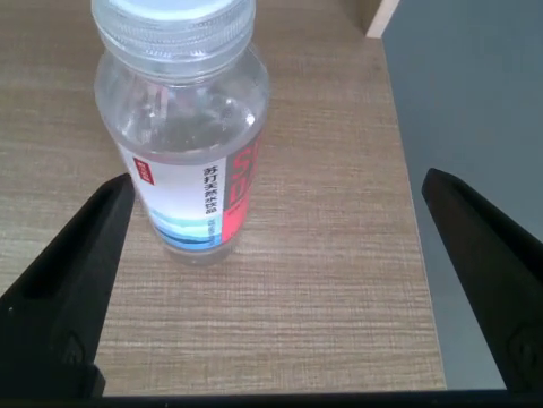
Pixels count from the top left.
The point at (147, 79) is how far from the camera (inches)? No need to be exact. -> 4 inches
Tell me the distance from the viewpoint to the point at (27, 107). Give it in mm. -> 271 millimetres
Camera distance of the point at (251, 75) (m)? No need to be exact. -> 0.11 metres
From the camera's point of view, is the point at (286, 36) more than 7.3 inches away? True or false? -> true
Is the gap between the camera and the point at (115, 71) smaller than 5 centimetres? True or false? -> false
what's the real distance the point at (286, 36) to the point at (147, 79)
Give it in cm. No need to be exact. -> 27 centimetres
